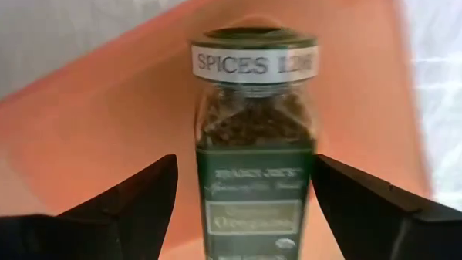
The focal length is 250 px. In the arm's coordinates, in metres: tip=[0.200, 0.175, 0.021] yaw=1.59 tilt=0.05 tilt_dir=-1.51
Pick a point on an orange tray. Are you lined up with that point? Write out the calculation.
Orange tray: at (111, 114)
Going straight down, the gripper lands at: (246, 164)
Gap right in the picture ≈ -0.073 m
Gap up in the picture ≈ 0.011 m
Picture right, in the arm's axes = (cos(yaw), sin(yaw)) = (cos(1.59), sin(1.59)) = (-0.019, 1.000)
Picture up, in the arm's axes = (-sin(yaw), cos(yaw)) = (-1.000, -0.019)
Move = gap right · picture right + gap up · picture up = -0.073 · (-0.019, 1.000) + 0.011 · (-1.000, -0.019) = (-0.010, -0.073) m
New position = tip + move = (0.200, 0.175) + (-0.010, -0.073) = (0.190, 0.102) m
Distance to move = √((-0.010)² + (-0.073)²) = 0.074 m
Lined up (within 0.02 m)? 0.074 ≥ 0.02, so no
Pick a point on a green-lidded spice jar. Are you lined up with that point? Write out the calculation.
Green-lidded spice jar: at (254, 129)
Going straight down, the gripper lands at: (246, 164)
Gap right in the picture ≈ 0.001 m
Gap up in the picture ≈ 0.023 m
Picture right, in the arm's axes = (cos(yaw), sin(yaw)) = (cos(1.59), sin(1.59)) = (-0.019, 1.000)
Picture up, in the arm's axes = (-sin(yaw), cos(yaw)) = (-1.000, -0.019)
Move = gap right · picture right + gap up · picture up = 0.001 · (-0.019, 1.000) + 0.023 · (-1.000, -0.019) = (-0.023, 0.001) m
New position = tip + move = (0.200, 0.175) + (-0.023, 0.001) = (0.177, 0.176) m
Distance to move = √((-0.023)² + 0.001²) = 0.023 m
Lined up (within 0.02 m)? 0.023 ≥ 0.02, so no
